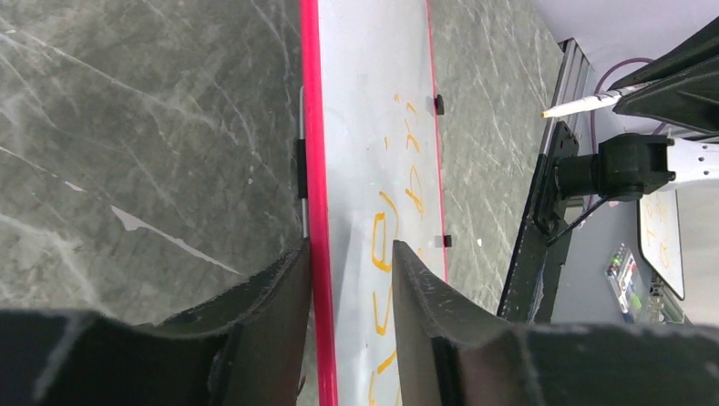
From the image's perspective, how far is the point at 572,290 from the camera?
0.628m

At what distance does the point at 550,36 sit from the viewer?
2.200 ft

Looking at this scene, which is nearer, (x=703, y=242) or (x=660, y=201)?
(x=660, y=201)

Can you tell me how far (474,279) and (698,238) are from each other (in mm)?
1098

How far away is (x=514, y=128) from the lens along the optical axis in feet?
1.874

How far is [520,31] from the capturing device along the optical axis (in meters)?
0.609

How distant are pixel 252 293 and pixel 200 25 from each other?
290mm

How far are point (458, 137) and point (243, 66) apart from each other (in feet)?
0.907

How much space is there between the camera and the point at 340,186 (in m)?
0.157

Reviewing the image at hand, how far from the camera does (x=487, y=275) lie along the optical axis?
0.502 meters

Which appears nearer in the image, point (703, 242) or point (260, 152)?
point (260, 152)

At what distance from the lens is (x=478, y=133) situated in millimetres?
517

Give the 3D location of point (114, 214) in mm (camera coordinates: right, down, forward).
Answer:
(-164, 8, 265)

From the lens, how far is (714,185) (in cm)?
48.9

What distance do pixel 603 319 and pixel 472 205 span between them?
0.410 meters

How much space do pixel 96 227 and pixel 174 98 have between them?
0.346 ft

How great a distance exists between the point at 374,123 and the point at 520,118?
0.453m

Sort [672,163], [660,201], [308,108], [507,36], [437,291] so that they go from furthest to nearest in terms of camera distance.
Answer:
[660,201] > [507,36] > [672,163] > [308,108] > [437,291]

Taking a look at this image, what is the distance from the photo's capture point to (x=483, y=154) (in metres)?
0.519

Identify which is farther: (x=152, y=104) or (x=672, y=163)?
(x=672, y=163)

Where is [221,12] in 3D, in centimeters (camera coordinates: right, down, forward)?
(-11.2, -15.6, 32.1)

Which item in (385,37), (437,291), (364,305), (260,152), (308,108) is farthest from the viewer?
(260,152)

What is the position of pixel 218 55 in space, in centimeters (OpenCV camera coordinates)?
(-11.3, -11.9, 31.7)
